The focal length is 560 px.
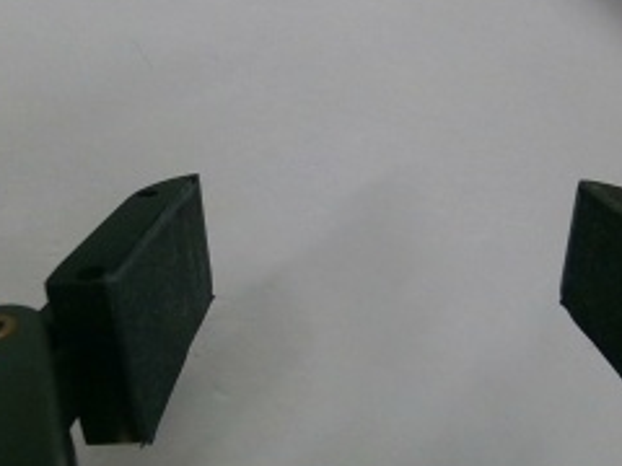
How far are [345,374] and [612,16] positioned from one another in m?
0.219

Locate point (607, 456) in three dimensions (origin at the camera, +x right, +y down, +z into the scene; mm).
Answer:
(79, 59, 143)

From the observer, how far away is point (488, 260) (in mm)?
164

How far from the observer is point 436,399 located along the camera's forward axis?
13.8 cm

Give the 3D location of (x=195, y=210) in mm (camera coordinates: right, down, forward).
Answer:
(-20, -4, 101)

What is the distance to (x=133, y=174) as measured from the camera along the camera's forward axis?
0.478 feet

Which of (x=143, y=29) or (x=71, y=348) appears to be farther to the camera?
(x=143, y=29)

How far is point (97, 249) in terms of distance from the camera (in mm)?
79

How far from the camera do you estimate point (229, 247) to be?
5.64 inches

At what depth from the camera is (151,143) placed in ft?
0.498

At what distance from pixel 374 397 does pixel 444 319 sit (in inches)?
1.19

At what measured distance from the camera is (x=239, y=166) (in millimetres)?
156

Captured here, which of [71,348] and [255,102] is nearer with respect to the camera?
[71,348]

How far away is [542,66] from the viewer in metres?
0.216

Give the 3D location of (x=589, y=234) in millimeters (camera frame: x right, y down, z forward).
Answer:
(50, 0, 98)

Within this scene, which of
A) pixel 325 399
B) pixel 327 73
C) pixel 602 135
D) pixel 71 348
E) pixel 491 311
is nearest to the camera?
pixel 71 348

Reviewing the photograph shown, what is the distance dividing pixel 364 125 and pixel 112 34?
3.07 inches

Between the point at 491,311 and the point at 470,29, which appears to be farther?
the point at 470,29

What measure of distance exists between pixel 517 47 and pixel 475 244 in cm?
9.9

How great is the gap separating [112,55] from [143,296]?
0.349ft

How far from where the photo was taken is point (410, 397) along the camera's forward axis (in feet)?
0.449

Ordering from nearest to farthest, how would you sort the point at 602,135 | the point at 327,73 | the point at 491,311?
the point at 491,311 → the point at 327,73 → the point at 602,135

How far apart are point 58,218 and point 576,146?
17.1cm
